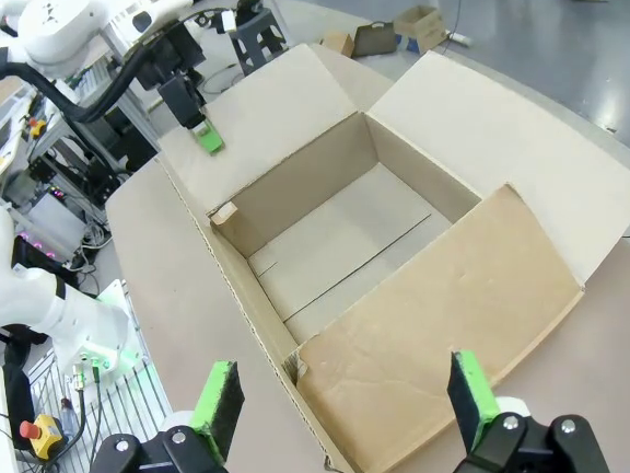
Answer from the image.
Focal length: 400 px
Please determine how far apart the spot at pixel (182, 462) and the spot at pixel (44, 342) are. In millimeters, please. The distance is about 2502 millimeters.
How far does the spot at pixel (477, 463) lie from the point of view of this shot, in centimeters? Maybe 7.6 centimeters.
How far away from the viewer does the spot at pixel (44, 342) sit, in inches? Looks like 75.7 inches.
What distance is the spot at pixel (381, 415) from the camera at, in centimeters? Roughly 27.8 centimeters.
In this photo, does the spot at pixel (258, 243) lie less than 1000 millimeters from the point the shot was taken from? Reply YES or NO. YES
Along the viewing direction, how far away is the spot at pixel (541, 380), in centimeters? Roughly 34.4 centimeters from the viewpoint.
